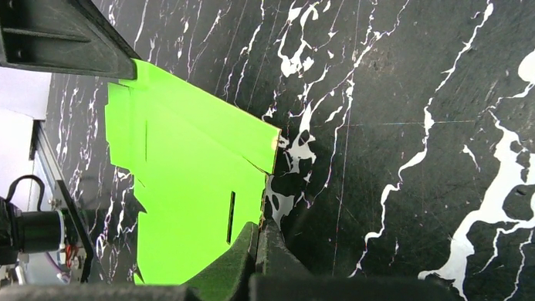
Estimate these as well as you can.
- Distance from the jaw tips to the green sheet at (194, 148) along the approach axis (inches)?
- About 2.5 inches
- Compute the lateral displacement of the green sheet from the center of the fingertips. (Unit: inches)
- Left by 1.6 inches
